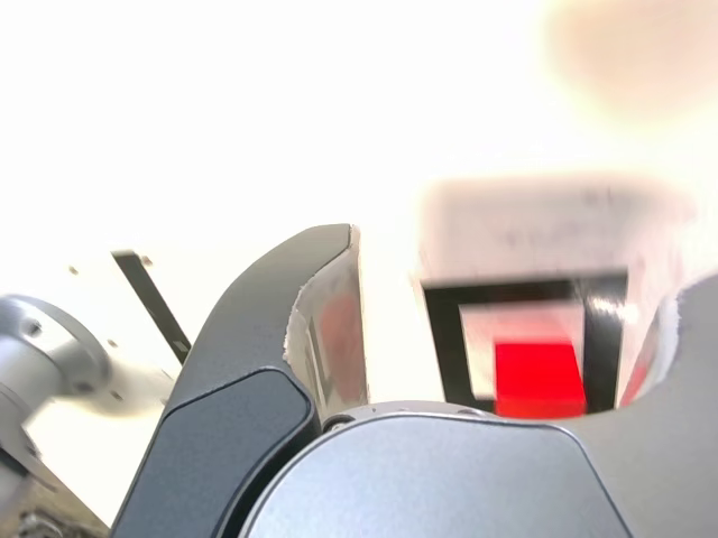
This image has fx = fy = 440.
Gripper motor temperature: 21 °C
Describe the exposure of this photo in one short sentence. The photo is heavily overexposed, with much of the background washed out to white.
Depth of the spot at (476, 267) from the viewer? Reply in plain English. Depth: 22.1 centimetres.
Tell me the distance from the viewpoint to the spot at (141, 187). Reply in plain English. 24.2 centimetres, roughly.
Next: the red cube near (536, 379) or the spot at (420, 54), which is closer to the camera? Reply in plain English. That's the spot at (420, 54).
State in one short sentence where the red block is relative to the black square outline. The red block is within the black square outline, toward its lower right.
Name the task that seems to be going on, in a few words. Picking or placing a block.
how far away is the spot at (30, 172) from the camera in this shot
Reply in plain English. 25.5 centimetres from the camera.
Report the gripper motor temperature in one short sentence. The gripper motor temperature is 21 °C.
